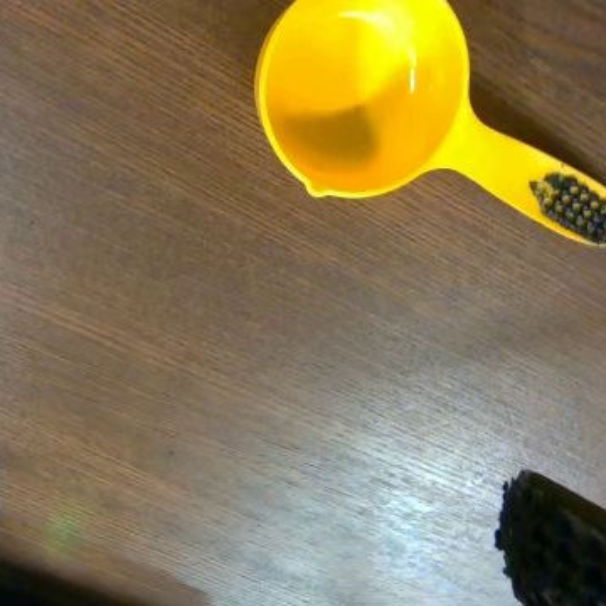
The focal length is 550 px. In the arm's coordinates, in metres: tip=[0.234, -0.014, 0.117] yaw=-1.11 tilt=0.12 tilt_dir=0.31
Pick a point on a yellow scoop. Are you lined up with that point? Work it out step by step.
Yellow scoop: at (371, 123)
Where the gripper would land: (250, 281)
Offset right in the picture ≈ 0.041 m
Offset up in the picture ≈ 0.060 m
Picture right, in the arm's axes = (cos(yaw), sin(yaw)) = (cos(-1.11), sin(-1.11)) = (0.445, -0.896)
Picture up, in the arm's axes = (-sin(yaw), cos(yaw)) = (0.896, 0.445)
Move = offset right × picture right + offset up × picture up = 0.041 × (0.445, -0.896) + 0.060 × (0.896, 0.445) = (0.072, -0.010) m
Goal = tip + move = (0.234, -0.014) + (0.072, -0.010) = (0.306, -0.024) m
Length of the move = √(0.072² + (-0.010)²) = 0.073 m
Lined up (within 0.02 m)? 0.073 ≥ 0.02, so no
